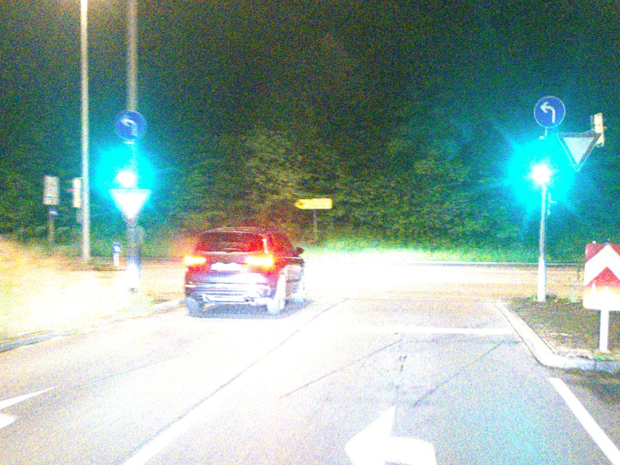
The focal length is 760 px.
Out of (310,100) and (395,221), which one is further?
(310,100)

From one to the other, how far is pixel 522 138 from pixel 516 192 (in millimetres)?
2757

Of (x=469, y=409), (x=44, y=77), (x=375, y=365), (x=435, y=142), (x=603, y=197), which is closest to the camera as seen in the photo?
(x=469, y=409)

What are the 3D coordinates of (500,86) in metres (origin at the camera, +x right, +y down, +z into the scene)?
(11.16, -8.14, 44.29)

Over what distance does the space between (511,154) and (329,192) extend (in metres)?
10.4

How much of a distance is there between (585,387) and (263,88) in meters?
43.4

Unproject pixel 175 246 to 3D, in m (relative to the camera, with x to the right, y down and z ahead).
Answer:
(-7.71, 0.77, 43.61)

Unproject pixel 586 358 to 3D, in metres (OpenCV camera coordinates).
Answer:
(3.20, 1.39, 8.73)

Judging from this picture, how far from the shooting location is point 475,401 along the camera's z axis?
7088 millimetres

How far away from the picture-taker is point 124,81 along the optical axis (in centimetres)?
4946

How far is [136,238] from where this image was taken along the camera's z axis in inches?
1759

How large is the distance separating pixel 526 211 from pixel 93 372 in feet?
112

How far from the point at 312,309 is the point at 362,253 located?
24.5m

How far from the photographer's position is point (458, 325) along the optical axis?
12.7m

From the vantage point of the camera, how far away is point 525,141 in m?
39.7

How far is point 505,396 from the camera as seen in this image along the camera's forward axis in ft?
23.9

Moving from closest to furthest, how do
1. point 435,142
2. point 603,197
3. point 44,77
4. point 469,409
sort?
point 469,409, point 435,142, point 603,197, point 44,77

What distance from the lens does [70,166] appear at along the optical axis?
4441 cm

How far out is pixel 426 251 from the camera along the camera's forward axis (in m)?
38.9

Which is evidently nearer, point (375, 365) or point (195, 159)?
point (375, 365)

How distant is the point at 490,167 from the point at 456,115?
561cm

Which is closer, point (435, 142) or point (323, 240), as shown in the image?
point (435, 142)

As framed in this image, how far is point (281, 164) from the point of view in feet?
141
